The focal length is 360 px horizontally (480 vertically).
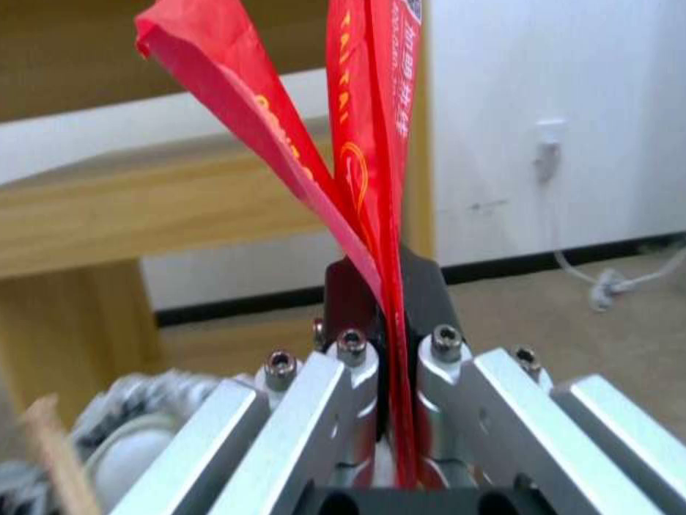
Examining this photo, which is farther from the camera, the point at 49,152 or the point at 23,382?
the point at 49,152

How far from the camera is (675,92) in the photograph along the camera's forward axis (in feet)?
3.510

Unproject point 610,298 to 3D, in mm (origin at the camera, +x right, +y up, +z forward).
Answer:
(783, -90, 1027)

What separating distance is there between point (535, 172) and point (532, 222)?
0.127m

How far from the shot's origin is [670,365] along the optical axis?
31.71 inches

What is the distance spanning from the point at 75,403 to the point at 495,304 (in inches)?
42.19

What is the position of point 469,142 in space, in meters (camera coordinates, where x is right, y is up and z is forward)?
(0.396, 0.269, 1.106)

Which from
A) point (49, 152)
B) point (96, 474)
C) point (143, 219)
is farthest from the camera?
point (49, 152)

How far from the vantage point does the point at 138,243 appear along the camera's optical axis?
50.1 centimetres

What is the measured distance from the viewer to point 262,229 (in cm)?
49.6

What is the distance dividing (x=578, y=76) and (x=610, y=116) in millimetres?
148

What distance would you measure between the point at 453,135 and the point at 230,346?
80.1 centimetres

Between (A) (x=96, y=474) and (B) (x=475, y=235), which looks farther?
(B) (x=475, y=235)

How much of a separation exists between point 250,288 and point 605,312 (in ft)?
3.571

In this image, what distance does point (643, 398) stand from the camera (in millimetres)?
746

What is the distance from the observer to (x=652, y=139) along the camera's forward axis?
1.105 m

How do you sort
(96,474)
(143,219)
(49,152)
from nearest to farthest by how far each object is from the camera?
(96,474) < (143,219) < (49,152)

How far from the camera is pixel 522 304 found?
42.37 inches

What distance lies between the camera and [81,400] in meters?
0.678

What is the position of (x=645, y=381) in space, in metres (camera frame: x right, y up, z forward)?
(0.675, -0.208, 0.782)

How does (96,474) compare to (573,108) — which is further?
(573,108)

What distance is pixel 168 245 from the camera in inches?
19.78

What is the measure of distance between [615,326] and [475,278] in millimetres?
400
